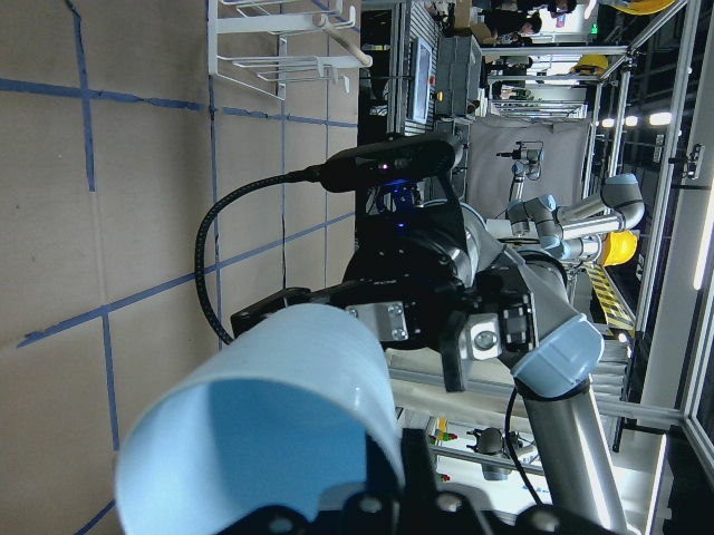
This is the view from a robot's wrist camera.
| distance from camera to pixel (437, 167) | 0.30 meters |
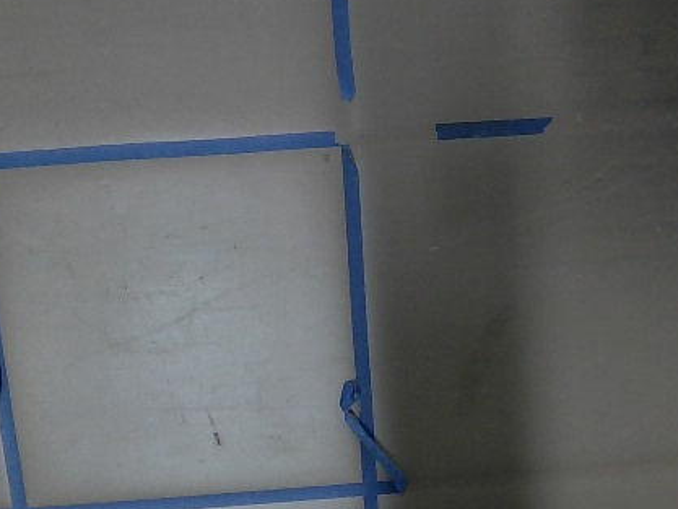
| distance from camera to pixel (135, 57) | 0.48 meters |
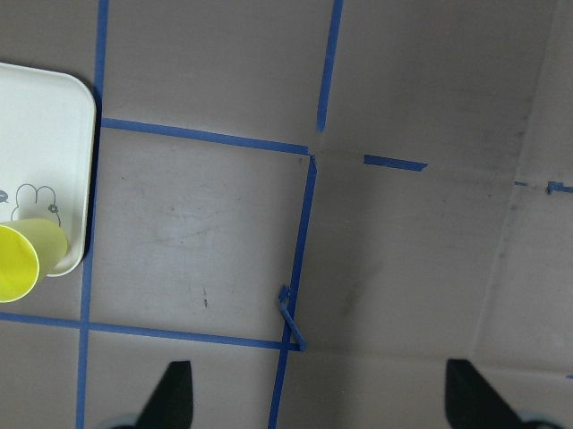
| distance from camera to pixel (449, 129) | 0.47 meters |
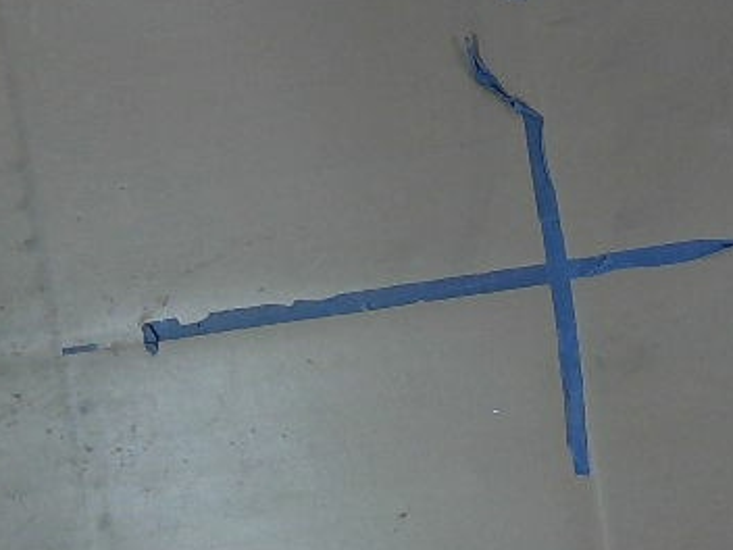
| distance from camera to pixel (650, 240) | 0.46 meters |
